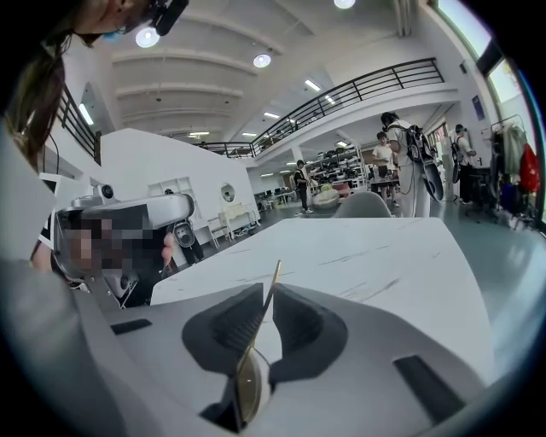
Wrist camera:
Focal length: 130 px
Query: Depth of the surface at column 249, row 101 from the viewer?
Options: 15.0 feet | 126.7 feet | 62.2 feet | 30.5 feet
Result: 15.0 feet
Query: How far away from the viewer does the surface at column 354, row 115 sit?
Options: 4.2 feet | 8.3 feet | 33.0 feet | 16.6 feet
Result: 8.3 feet
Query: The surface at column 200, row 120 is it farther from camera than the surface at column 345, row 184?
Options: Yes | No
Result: Yes
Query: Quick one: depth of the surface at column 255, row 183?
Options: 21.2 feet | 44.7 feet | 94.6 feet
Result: 21.2 feet
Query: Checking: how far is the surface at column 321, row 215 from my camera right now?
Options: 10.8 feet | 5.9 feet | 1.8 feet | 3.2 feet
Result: 10.8 feet
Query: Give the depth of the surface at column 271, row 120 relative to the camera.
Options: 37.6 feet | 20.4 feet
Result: 20.4 feet
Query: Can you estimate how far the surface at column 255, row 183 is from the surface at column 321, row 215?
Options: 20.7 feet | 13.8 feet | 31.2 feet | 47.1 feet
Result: 13.8 feet
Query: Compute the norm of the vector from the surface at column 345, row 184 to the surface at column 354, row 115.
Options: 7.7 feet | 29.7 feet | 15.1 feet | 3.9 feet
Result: 7.7 feet
